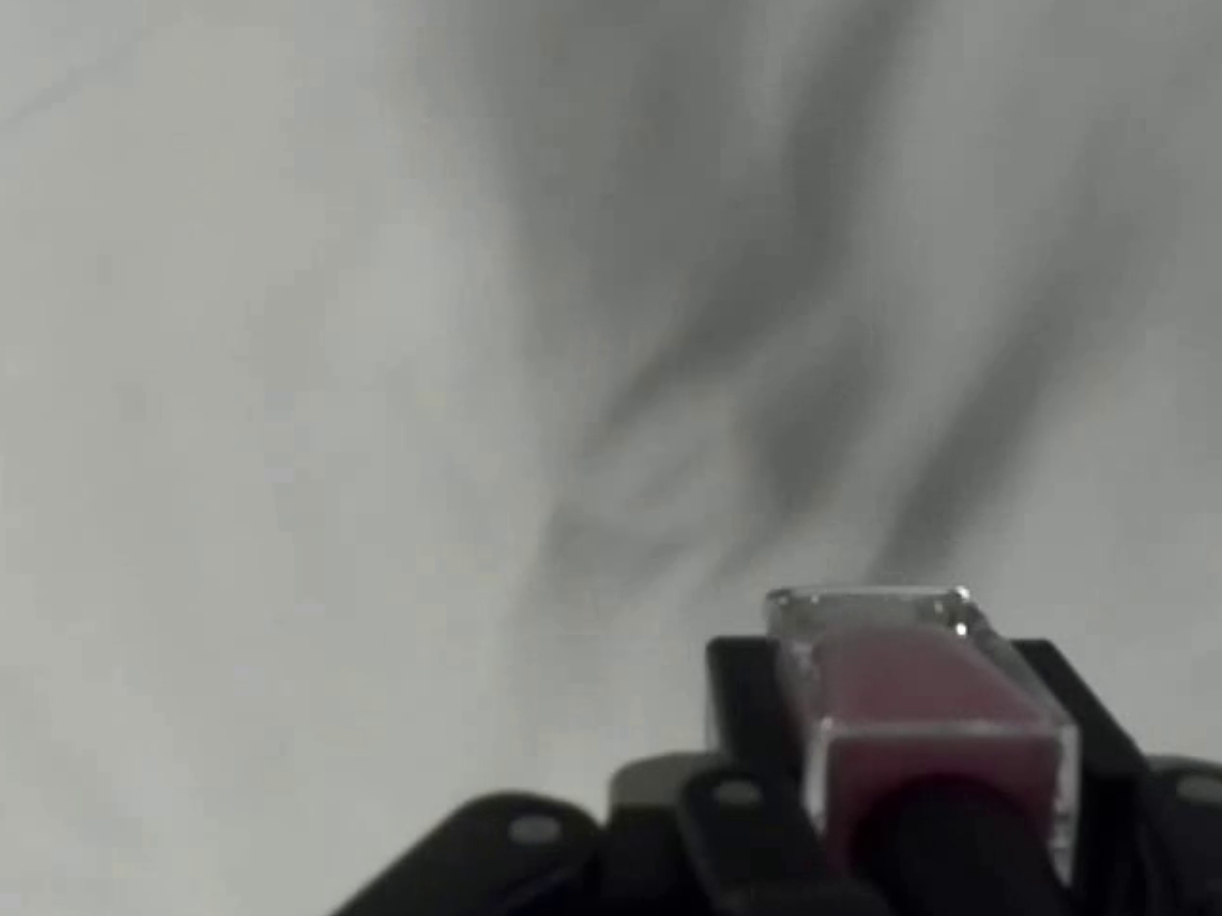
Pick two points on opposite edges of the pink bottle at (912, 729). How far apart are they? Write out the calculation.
True size ~ 2.7 cm
Opposite edges: (797, 729), (1074, 729)
Size in pixels = 1074 - 797 = 277 px
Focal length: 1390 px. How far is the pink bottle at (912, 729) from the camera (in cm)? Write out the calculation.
Distance from the camera = focal length * true size / size in pixels = 1390 * 2.7 / 277 = 13.5 cm
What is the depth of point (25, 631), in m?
0.231
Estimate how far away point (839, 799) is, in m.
0.138
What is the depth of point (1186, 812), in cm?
12.4
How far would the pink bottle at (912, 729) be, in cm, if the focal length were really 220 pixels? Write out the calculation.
Distance from the camera = focal length * true size / size in pixels = 220 * 2.7 / 277 = 2.1 cm
